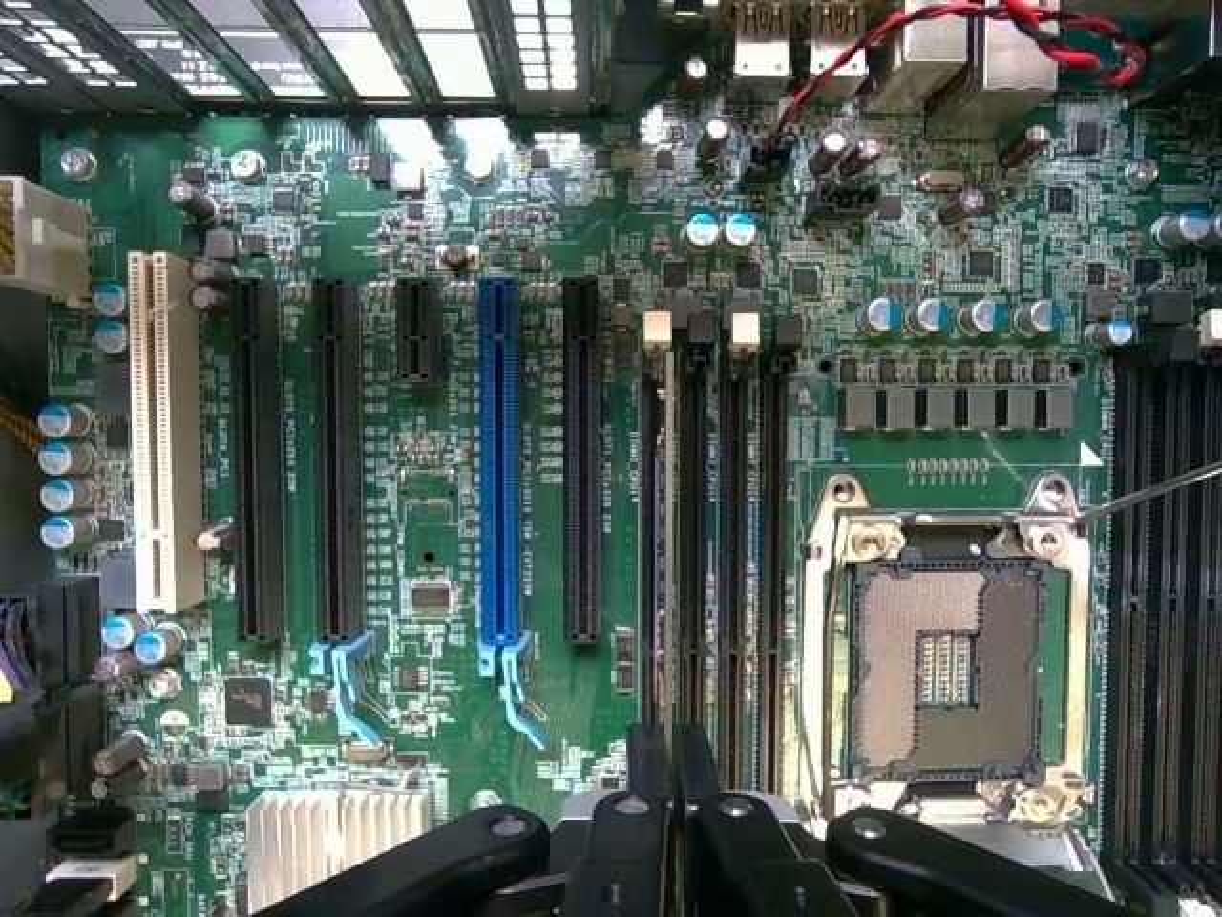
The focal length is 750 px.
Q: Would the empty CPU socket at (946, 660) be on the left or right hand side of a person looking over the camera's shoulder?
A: right
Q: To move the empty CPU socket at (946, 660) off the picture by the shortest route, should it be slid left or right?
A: right
